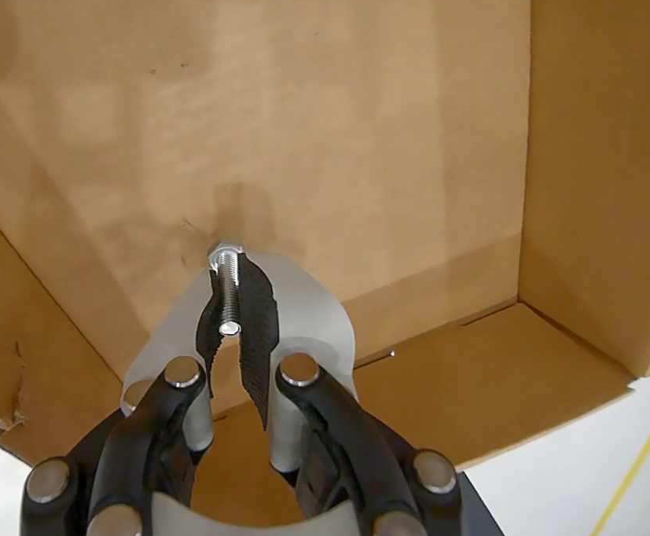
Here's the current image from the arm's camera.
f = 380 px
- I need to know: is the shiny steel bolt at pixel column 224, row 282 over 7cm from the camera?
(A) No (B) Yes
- B
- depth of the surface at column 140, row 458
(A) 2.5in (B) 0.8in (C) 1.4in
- A
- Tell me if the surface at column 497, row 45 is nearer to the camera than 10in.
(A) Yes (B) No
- A
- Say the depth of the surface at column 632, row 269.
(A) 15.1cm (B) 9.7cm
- A
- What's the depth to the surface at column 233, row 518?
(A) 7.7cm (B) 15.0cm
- B
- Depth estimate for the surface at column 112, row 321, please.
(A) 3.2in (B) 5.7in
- B
